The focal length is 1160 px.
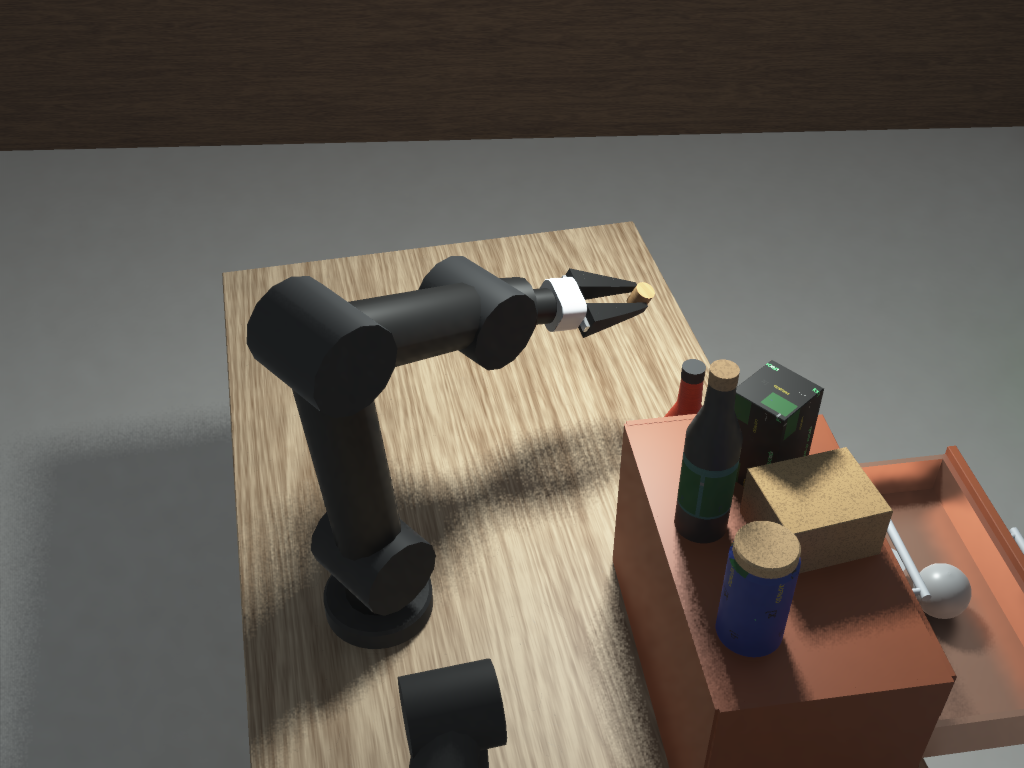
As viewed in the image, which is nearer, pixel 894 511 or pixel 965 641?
pixel 965 641

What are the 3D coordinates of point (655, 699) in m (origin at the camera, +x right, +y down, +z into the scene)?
(0.175, 0.385, 1.421)

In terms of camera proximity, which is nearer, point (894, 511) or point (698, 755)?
point (698, 755)

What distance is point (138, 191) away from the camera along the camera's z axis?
3844 mm

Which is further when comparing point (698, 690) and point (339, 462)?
point (339, 462)

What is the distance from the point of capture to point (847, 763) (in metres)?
1.242

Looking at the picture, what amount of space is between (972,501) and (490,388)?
2.478 ft

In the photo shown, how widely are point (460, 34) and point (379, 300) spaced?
2.752 m

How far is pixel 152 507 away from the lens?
9.123 ft

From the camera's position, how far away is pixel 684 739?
1287 millimetres

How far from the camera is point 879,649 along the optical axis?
1195mm

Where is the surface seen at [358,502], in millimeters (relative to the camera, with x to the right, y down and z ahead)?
(-178, 138, 1353)

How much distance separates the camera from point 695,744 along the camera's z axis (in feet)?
4.061

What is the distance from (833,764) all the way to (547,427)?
0.732 m

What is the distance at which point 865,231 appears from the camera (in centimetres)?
366.2

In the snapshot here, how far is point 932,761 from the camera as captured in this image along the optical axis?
2.273 m

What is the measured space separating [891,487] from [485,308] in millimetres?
609
